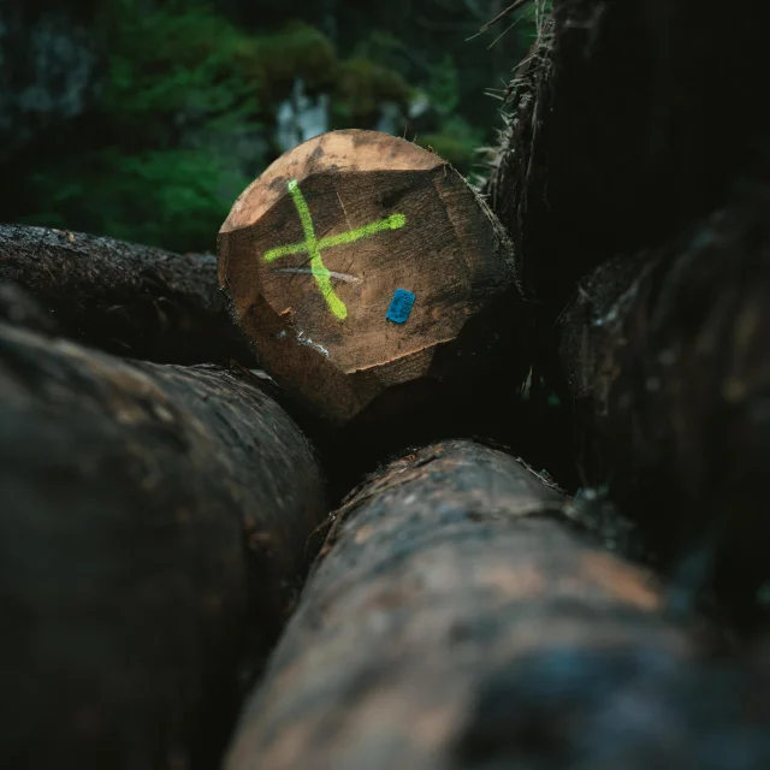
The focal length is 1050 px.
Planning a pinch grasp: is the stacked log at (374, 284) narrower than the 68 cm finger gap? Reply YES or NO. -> YES
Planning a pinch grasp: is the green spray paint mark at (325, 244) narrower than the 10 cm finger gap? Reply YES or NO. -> NO
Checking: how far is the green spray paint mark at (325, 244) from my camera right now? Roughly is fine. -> 123 cm
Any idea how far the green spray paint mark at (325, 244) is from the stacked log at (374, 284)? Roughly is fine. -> 7 cm
